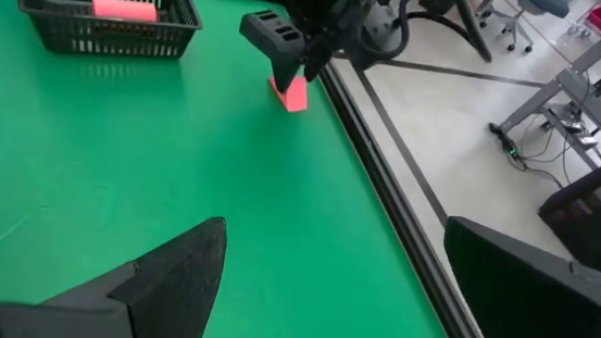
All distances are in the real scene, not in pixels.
The straight-line distance between the point at column 161, row 24 and the point at column 547, row 21 is 5.7 metres.
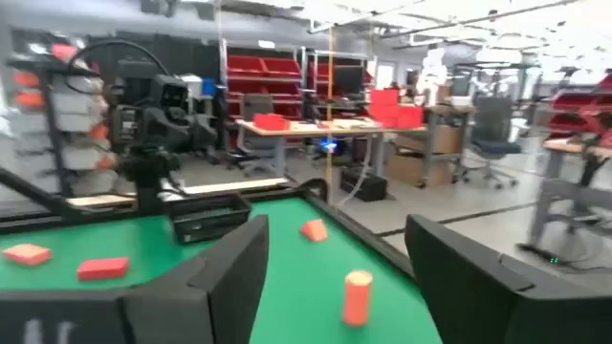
The straight-line distance between the point at column 580, row 37 and the point at column 595, row 172 is 3.4 metres.
